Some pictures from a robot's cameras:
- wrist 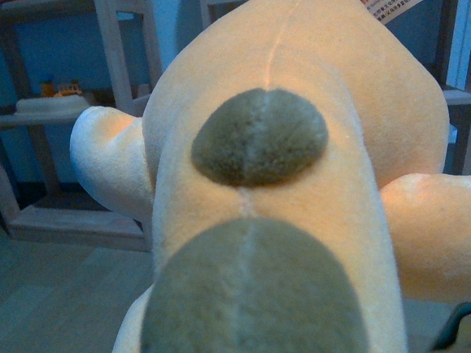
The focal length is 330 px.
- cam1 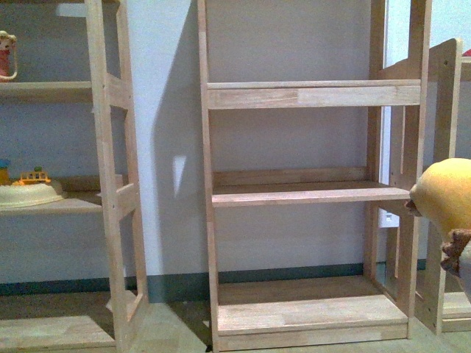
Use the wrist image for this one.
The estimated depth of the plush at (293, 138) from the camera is 0.075 m.
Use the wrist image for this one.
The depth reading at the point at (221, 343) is 0.060 m.
